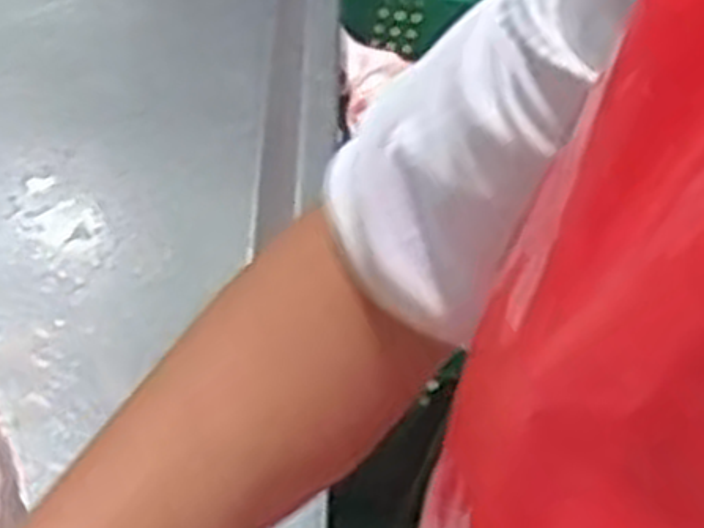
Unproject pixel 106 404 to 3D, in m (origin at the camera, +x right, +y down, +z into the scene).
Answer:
(-0.150, 0.086, 0.759)

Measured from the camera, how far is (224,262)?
85.1 centimetres

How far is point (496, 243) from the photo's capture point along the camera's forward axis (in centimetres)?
42.0

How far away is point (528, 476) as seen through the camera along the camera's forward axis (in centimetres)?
32.4

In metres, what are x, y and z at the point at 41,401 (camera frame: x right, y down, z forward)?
(-0.186, 0.084, 0.743)

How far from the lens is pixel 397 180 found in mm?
439

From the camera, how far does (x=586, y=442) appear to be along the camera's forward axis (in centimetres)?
30.1

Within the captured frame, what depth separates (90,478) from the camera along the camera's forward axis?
454 millimetres

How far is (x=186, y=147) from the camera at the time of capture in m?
0.940

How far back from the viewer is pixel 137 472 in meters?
0.448

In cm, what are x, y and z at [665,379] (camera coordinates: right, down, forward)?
(6.1, 2.3, 27.9)

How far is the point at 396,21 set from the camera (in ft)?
4.469
